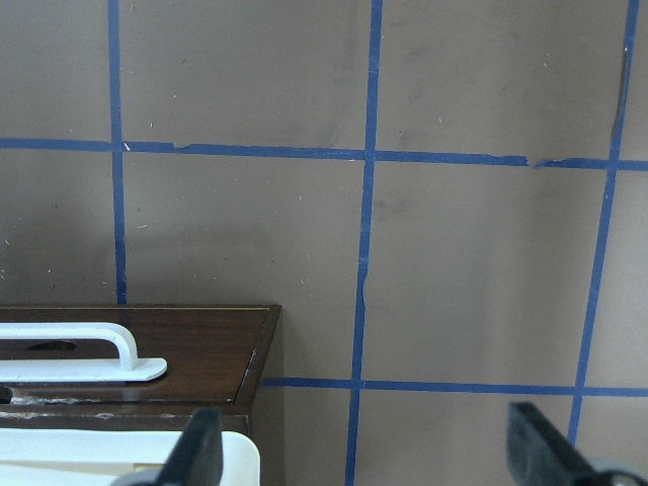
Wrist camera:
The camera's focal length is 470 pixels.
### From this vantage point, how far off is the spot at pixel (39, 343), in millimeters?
about 365 mm

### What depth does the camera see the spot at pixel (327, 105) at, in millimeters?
about 447 mm

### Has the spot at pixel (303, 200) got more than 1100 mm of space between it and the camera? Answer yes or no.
no

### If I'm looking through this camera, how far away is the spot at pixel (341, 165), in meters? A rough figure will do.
about 0.46 m

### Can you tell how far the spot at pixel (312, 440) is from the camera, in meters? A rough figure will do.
about 0.51 m

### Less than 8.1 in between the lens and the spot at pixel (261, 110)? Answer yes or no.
no

